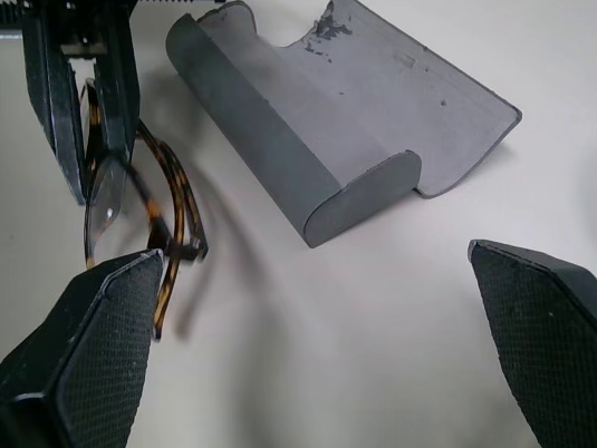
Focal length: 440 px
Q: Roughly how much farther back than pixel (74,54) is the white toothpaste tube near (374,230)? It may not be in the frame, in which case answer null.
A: null
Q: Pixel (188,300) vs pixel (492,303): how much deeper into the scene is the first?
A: 2.8 in
